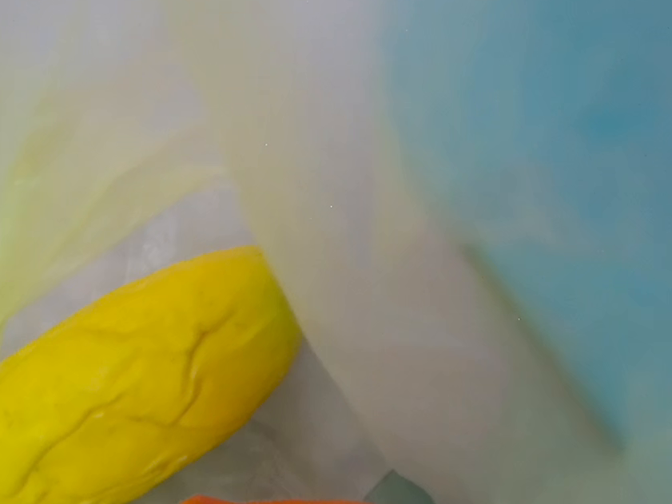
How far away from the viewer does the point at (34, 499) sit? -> 12.1 cm
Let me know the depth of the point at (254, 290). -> 14.1 cm
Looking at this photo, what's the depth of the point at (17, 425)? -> 11.9 cm
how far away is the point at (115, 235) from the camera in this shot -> 19.2 cm
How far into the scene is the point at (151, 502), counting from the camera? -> 14.5 cm
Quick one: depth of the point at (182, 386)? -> 12.8 cm
